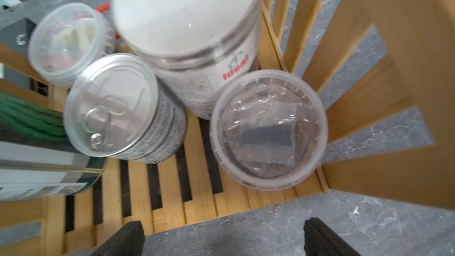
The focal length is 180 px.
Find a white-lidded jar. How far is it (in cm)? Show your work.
Pixel: (72, 37)
Edges: (35, 69), (102, 15)
Apparent size = √((102 - 35)² + (69 - 15)²) = 86 px
True size ≈ 7.0 cm
Depth = focal length × true size / apparent size = 180 × 7.0 / 86 = 14.7 cm
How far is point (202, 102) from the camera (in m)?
0.139
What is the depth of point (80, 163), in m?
0.160
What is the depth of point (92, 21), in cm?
15.8
